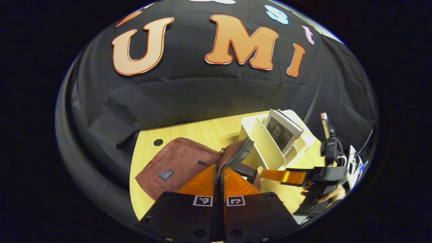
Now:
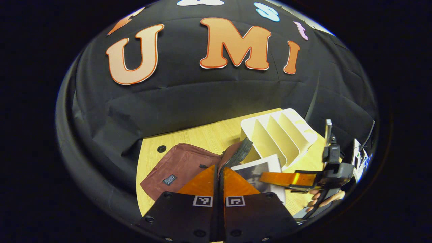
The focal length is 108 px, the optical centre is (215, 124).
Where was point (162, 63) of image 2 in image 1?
[167, 55]
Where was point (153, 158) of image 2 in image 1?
[149, 151]
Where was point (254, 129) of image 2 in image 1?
[254, 128]
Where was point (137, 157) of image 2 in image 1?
[133, 149]
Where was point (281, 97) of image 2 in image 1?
[282, 98]
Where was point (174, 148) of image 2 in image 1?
[173, 142]
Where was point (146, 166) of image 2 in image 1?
[142, 160]
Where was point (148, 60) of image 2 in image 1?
[153, 52]
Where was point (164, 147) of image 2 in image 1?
[160, 140]
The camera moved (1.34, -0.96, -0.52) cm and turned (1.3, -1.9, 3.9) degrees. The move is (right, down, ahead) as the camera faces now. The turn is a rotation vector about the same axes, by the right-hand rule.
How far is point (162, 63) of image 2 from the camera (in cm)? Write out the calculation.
Match in image 1: (167, 55)
Lens distortion: too large to triangulate
Depth by eye ≈ 31.4 cm
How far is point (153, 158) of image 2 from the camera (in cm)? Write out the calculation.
Match in image 1: (149, 151)
Lens distortion: too large to triangulate
Depth by eye ≈ 45.3 cm
